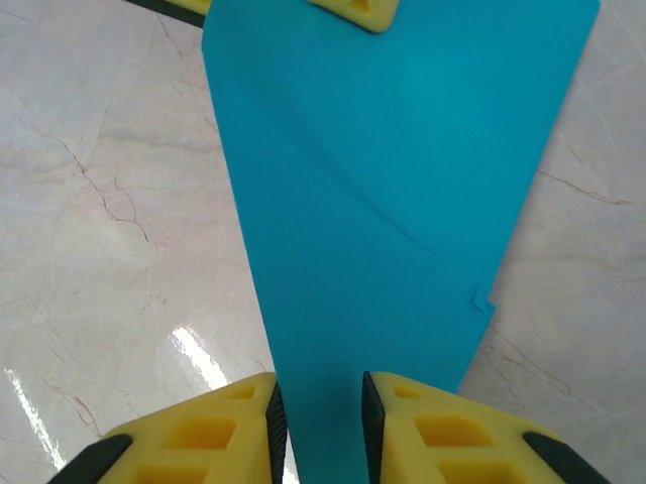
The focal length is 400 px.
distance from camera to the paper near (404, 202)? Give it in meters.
Roughly 0.125 m.
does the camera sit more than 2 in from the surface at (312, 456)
yep
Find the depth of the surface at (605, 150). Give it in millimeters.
Its depth is about 117 mm.
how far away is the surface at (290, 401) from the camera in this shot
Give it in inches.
It's 4.2 in away.
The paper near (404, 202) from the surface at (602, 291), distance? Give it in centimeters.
~6.0 cm
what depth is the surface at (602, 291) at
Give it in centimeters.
Somewhere near 10.9 cm.
